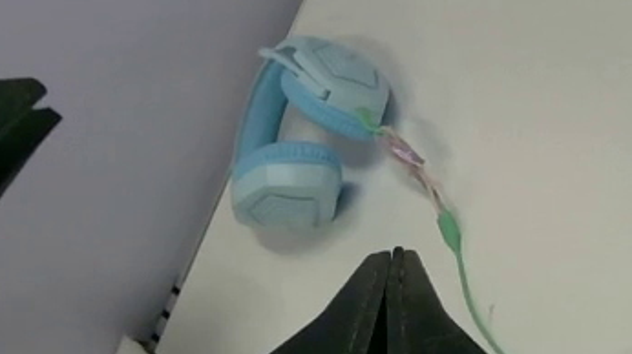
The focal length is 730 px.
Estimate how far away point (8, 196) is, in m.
0.743
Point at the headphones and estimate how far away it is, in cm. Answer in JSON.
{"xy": [287, 183], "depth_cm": 57.7}
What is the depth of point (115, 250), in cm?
82.2
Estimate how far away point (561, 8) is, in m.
0.551
